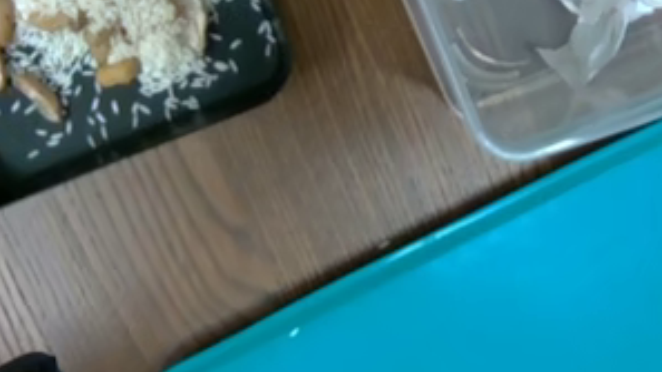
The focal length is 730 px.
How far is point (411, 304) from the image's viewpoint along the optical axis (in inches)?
15.39

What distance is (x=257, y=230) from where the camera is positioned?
0.386 m

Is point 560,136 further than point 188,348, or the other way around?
point 188,348

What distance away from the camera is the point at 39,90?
1.210 ft

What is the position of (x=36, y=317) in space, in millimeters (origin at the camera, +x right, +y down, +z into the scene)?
(-149, 67, 396)

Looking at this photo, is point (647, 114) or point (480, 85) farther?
point (480, 85)

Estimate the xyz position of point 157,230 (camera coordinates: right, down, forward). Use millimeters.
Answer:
(-88, 22, 387)

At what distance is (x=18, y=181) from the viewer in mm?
382

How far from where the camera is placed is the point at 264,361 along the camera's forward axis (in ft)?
1.306

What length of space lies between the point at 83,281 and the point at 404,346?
170 millimetres

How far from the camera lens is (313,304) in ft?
1.258

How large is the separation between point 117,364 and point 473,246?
19.7 cm

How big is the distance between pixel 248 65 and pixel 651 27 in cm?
20.9

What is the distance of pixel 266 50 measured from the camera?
367 millimetres

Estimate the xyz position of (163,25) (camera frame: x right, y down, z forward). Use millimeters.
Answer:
(-79, -77, 353)

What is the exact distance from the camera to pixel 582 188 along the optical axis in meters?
0.378

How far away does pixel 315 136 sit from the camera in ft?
1.236

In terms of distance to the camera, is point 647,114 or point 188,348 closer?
point 647,114

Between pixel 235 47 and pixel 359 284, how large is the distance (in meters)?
0.137

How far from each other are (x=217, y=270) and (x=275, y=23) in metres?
0.132

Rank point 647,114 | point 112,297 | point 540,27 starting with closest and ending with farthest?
point 647,114, point 540,27, point 112,297

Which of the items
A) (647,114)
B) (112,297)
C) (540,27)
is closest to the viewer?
(647,114)
